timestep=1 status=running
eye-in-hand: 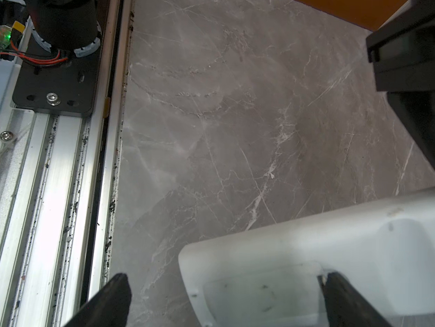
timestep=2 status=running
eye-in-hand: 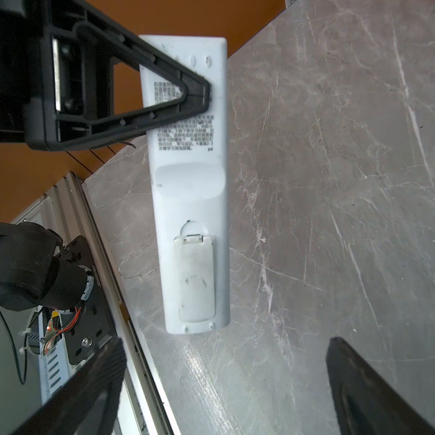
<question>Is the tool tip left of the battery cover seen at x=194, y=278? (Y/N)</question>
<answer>N</answer>
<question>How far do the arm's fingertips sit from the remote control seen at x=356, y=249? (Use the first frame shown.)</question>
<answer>approx. 55 mm</answer>
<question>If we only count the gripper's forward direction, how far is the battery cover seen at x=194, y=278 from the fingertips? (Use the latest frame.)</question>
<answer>approx. 65 mm</answer>
